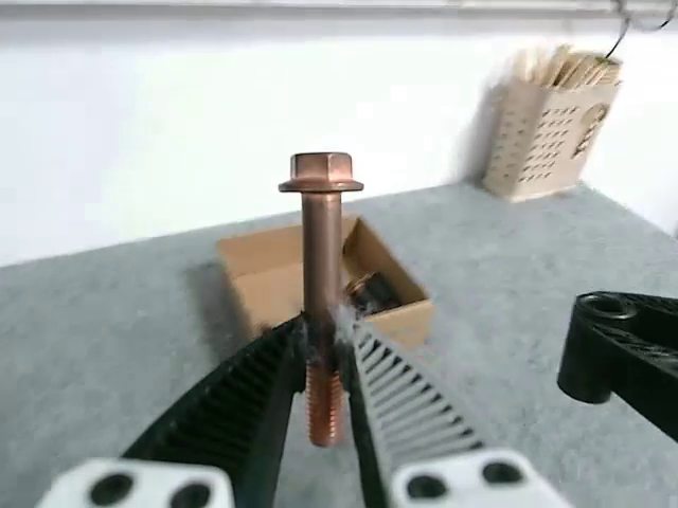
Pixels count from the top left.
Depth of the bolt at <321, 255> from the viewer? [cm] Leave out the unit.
12.1
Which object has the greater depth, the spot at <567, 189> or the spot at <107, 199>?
spot at <567, 189>
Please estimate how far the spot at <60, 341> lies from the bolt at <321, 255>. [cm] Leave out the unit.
37.3
